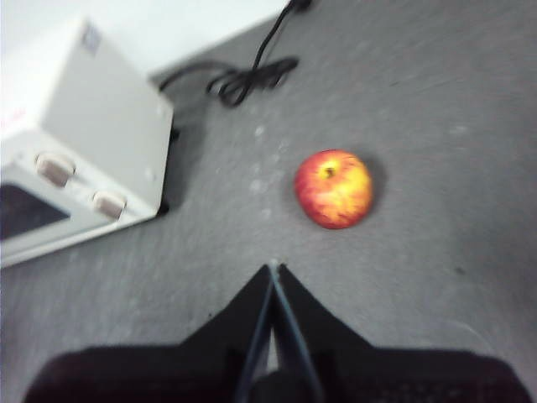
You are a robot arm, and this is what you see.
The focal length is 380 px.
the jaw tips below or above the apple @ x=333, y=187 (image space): below
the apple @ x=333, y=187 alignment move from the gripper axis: right 5.5 cm, then down 4.4 cm
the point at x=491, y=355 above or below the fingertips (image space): below
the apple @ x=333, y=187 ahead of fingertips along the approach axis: 21.7 cm
